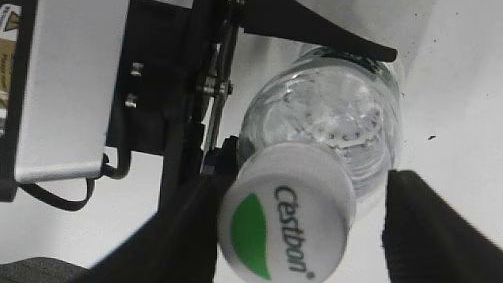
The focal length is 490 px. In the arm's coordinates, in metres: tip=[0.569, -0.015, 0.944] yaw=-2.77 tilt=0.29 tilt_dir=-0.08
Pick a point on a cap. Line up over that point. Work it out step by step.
Cap: at (282, 229)
Spot straight below the gripper: (301, 208)
Offset right in the picture ≈ 0.000 m
Offset up in the picture ≈ 0.004 m
Picture right, in the arm's axes = (cos(yaw), sin(yaw)) = (cos(-2.77), sin(-2.77)) = (-0.932, -0.363)
Picture up, in the arm's axes = (-sin(yaw), cos(yaw)) = (0.363, -0.932)
Move = offset right × picture right + offset up × picture up = 0.000 × (-0.932, -0.363) + 0.004 × (0.363, -0.932) = (0.001, -0.004) m
Target = tip + move = (0.569, -0.015) + (0.001, -0.004) = (0.570, -0.019) m
Length of the move = √(0.001² + (-0.004)²) = 0.004 m
Lined up before moving (within 0.02 m)? 0.004 < 0.02, so yes
